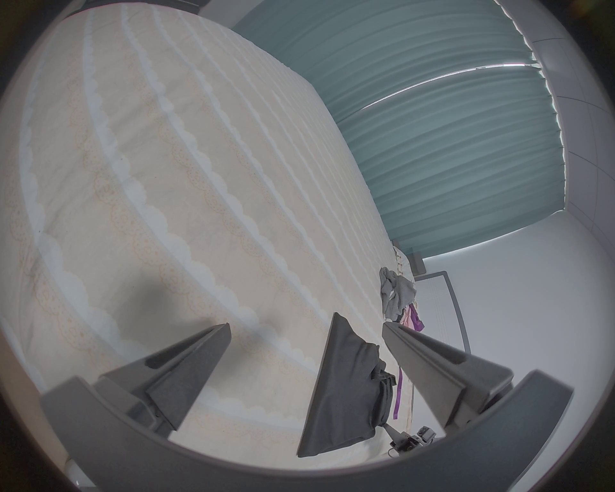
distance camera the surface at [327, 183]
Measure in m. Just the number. 0.423
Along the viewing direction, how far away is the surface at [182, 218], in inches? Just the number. 4.7
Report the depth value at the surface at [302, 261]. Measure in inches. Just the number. 9.5
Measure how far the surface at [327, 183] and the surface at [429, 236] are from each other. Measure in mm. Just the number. 1721
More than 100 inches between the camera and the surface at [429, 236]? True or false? false
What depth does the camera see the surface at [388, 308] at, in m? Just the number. 0.543
